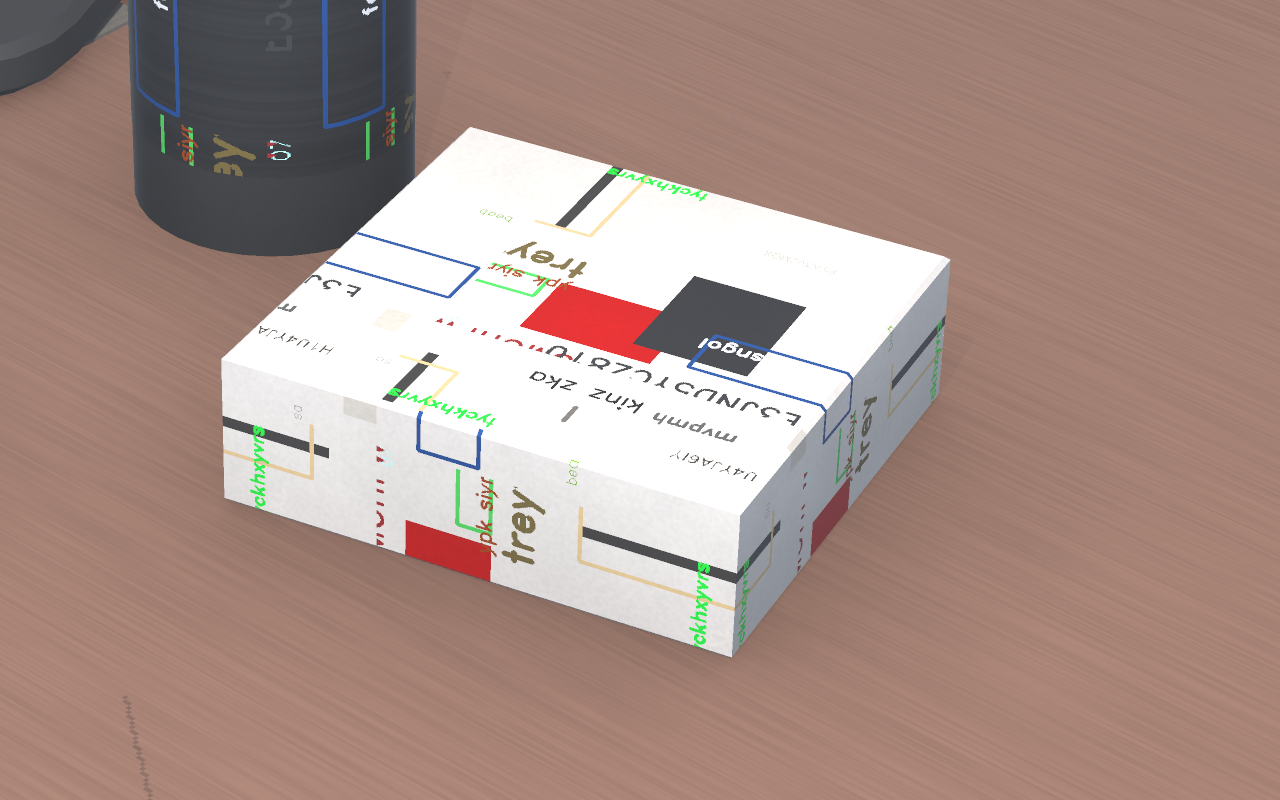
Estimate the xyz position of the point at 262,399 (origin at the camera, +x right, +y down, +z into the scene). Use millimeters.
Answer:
(-55, 0, 617)

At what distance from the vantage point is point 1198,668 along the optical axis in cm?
60.4

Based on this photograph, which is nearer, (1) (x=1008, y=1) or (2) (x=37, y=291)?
(2) (x=37, y=291)

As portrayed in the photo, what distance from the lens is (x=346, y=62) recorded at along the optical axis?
674 millimetres

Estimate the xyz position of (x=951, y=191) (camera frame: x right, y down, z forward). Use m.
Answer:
(0.053, -0.036, 0.715)

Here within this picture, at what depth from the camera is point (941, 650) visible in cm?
60.6

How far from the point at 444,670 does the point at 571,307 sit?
0.06 meters

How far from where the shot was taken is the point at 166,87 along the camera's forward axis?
0.68 meters

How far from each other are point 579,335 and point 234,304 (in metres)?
0.08

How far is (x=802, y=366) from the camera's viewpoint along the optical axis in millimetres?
619

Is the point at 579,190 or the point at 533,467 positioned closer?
the point at 533,467

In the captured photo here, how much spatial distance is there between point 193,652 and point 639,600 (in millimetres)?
64

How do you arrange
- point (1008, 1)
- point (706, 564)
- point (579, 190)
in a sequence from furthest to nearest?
point (1008, 1) > point (579, 190) > point (706, 564)

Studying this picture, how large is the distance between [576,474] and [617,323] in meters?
0.04

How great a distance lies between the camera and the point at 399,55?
26.94 inches

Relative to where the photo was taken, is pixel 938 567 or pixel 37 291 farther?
pixel 37 291

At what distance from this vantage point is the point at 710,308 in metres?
0.63

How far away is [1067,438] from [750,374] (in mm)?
63

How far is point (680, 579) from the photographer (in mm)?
598

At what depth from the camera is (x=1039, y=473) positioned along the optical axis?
64.5cm

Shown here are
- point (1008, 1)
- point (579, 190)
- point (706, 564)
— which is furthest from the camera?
point (1008, 1)

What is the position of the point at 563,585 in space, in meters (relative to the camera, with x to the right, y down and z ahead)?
(-0.011, 0.027, 0.608)

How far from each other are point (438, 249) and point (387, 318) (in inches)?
0.84
